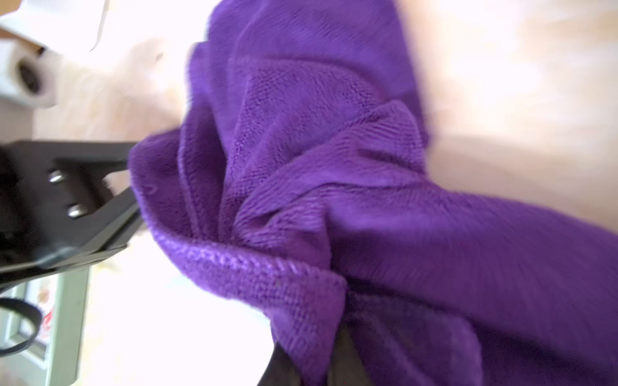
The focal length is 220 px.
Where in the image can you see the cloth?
[334,167]

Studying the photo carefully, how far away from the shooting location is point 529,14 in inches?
4.03

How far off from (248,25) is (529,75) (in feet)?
0.438

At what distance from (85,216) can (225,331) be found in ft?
0.355

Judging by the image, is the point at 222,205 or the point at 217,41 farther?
the point at 217,41

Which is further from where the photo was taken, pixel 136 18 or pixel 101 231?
pixel 136 18

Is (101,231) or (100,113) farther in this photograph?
(100,113)

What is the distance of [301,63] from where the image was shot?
94 mm

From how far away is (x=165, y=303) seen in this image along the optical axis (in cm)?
17.9

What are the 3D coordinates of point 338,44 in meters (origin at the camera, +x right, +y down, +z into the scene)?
(0.013, -0.061, 0.097)

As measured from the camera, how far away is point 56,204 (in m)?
0.121

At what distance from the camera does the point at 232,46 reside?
0.114 m

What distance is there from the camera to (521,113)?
0.099 metres

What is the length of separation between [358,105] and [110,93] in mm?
318

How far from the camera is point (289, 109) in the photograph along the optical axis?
89 millimetres

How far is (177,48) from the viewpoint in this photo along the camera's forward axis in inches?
8.31

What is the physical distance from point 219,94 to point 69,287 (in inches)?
10.51

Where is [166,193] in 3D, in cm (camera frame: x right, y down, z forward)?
(-6.4, 0.1, 9.8)
